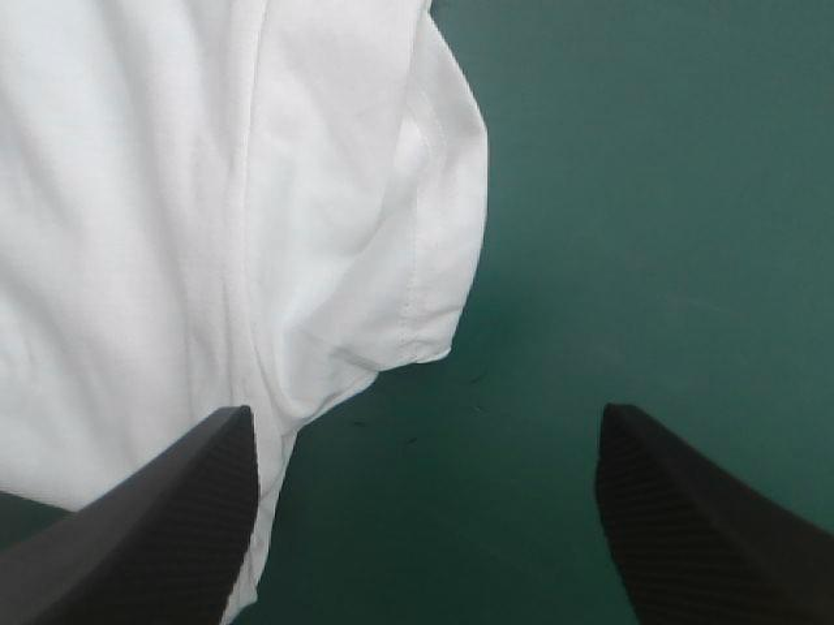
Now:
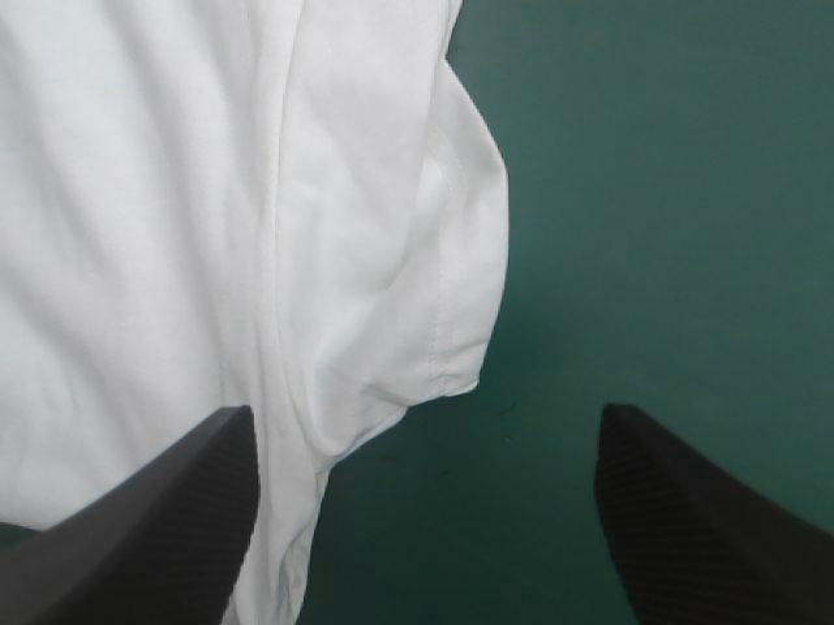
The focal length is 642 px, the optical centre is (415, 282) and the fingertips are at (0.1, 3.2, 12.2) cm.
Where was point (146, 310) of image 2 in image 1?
[108, 263]
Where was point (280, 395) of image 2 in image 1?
[247, 355]
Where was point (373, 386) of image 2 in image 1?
[343, 349]
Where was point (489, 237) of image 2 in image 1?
[467, 200]
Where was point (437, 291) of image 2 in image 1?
[412, 254]
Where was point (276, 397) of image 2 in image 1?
[243, 358]
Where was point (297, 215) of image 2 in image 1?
[269, 170]
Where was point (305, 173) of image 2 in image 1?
[278, 127]
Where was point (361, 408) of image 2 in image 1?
[330, 371]
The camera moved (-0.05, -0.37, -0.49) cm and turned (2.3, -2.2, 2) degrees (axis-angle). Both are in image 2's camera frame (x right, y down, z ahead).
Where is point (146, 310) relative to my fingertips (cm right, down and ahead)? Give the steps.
Match in image 1: (108, 263)
Lens distortion: small
Without the rotation = (108, 263) rotated by (-2.3, 2.2, -2) degrees = (138, 299)
Disparity in y = 299 - 310 = -11 px
Pixels from centre = 299 - 282 = 17 px
Depth = (focal length × move down - pixels from centre × move ahead) / disparity = (642 × (-0.37) - 17 × (-0.49)) / (-11) = (-237.54 - (-8.33)) / (-11) = -229.21 / (-11) = 20.8 cm
Right of the camera = (x - centre x) × depth / focal length = (146 - 415) × 20.8 / 642 = -8.7 cm
Down from the camera = (y - centre y) × depth / focal length = (310 - 282) × 20.8 / 642 = 0.9 cm
From the fingertips = (right, down, depth) - fingertips = (-8.7, 0.9, 20.8) - (0.1, 3.2, 12.2) = (-8.8, -2.3, 8.6) cm
Between the fingers? no
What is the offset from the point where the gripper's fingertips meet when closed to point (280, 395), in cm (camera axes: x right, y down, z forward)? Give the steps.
Match in image 1: (247, 355)
Lens distortion: small
Without the rotation = (247, 355) rotated by (-2.3, 2.2, -2) degrees = (275, 386)
Disparity in y = 386 - 395 = -9 px, too small to triangulate
Estimated depth ≈ 19.6 cm
Right of the camera = (x - centre x) × depth / focal length = (280 - 415) × 19.6 / 642 = -4.1 cm
Down from the camera = (y - centre y) × depth / focal length = (395 - 282) × 19.6 / 642 = 3.4 cm
From the fingertips = (right, down, depth) - fingertips = (-4.1, 3.4, 19.6) - (0.1, 3.2, 12.2) = (-4.2, 0.2, 7.4) cm
Between the fingers? no
